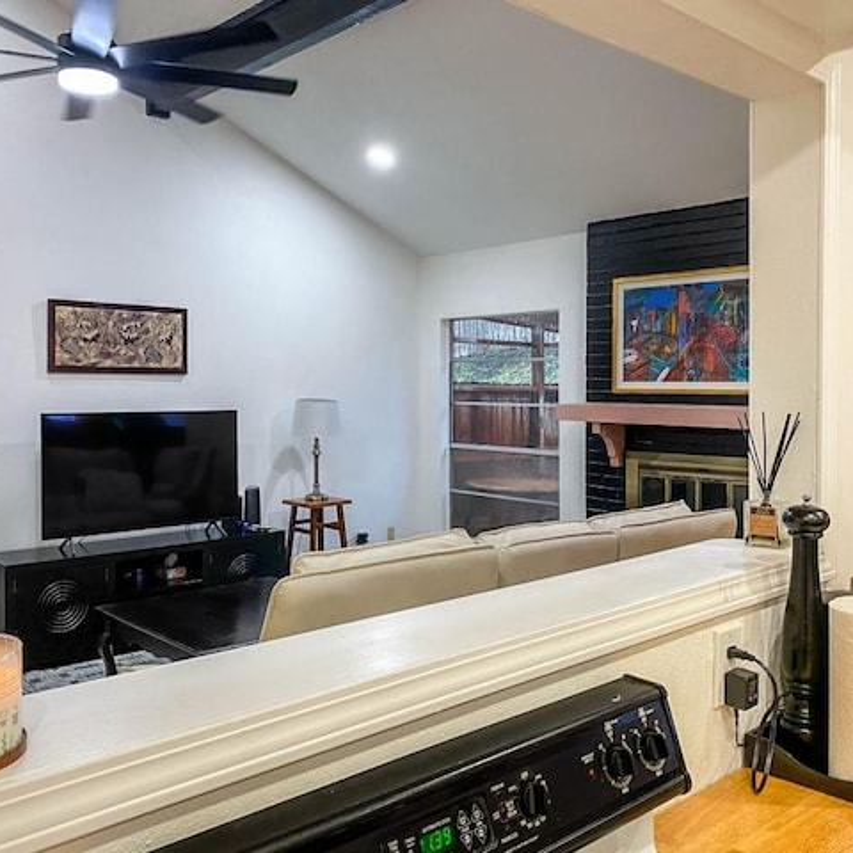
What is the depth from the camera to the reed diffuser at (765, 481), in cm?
174.5
